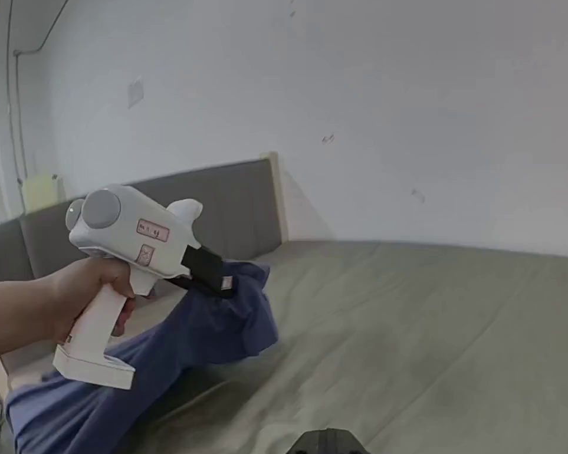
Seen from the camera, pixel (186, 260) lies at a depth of 38.0 cm.
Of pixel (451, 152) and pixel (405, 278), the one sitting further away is pixel (451, 152).
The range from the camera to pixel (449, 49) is 90.0 cm.
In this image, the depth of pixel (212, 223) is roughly 114.4 cm.
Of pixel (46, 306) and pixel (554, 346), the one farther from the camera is pixel (554, 346).
